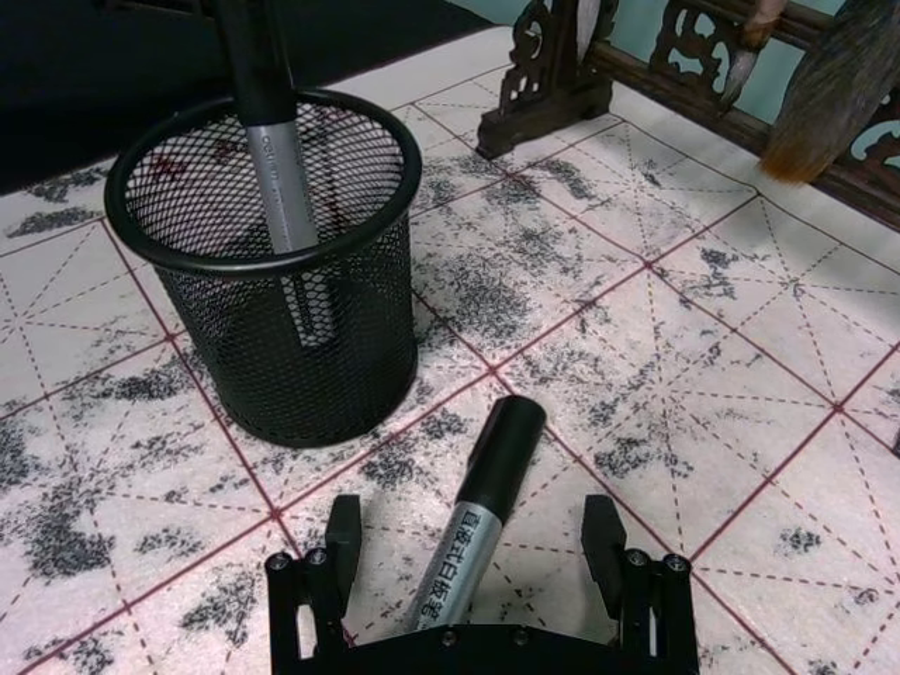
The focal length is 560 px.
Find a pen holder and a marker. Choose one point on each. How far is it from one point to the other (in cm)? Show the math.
Pen holder: pixel (186, 210), depth ≈ 19.6 cm
Marker: pixel (513, 428), depth ≈ 20.2 cm
Offset in the image plane ≈ 14.1 cm
Depth offset = 20.2 - 19.6 = 0.6 cm
Distance = √(offset in the image plane² + depth offset²) = √(14.1² + 0.6²) = 14.1 cm
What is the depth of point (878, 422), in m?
0.223
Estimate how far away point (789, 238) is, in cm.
29.3
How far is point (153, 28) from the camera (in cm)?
43.4
